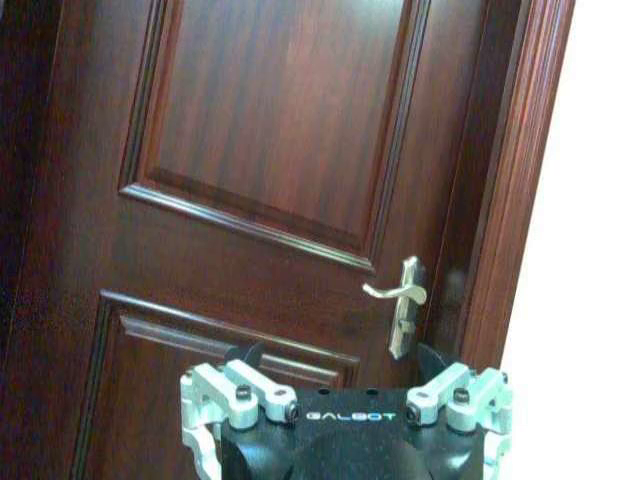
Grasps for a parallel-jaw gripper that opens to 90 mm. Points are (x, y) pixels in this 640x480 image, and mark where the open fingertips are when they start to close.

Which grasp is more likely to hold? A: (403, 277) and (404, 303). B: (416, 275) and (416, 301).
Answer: A

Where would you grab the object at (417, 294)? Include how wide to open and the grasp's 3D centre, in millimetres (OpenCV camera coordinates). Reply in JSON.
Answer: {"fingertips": [[388, 302], [391, 277]], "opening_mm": 34, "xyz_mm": [115, 61, 584]}

